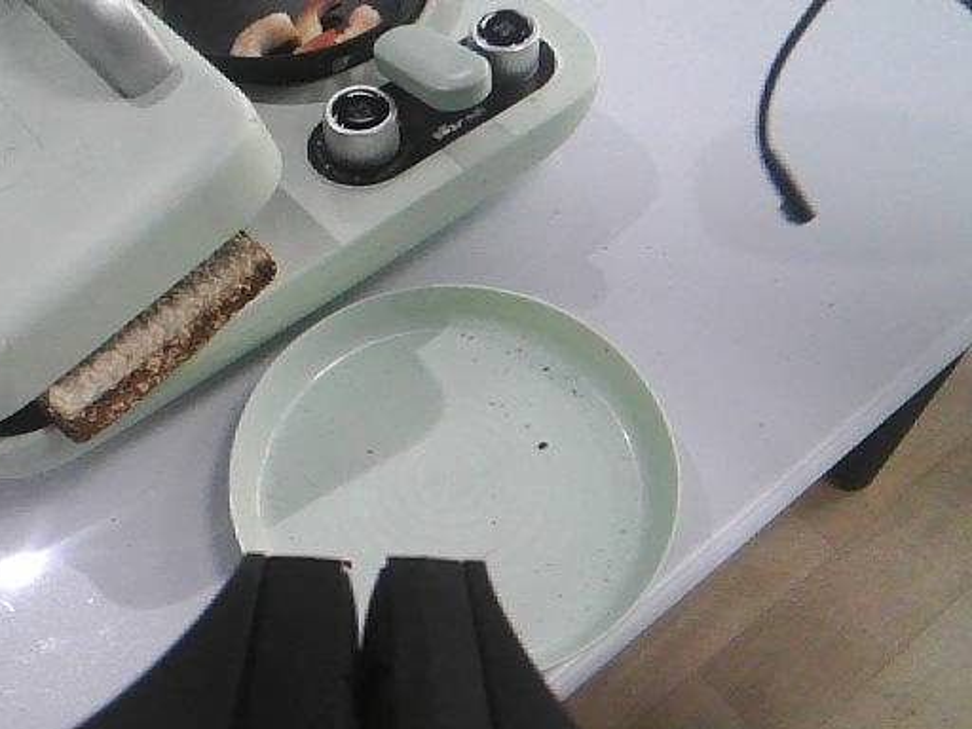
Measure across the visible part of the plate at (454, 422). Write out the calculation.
Actual size ≈ 18.2 cm
Opposite edges: (258, 384), (671, 531)
Apparent size = √((671 - 258)² + (531 - 384)²) = 438 px
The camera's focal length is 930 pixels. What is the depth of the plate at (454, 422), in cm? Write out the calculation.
Distance = focal length × actual size / apparent size = 930 × 18.2 / 438 = 38.6 cm
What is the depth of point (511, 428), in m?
0.408
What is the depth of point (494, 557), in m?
0.378
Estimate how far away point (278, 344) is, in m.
0.442
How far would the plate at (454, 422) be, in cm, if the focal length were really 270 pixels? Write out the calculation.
Distance = focal length × actual size / apparent size = 270 × 18.2 / 438 = 11.2 cm
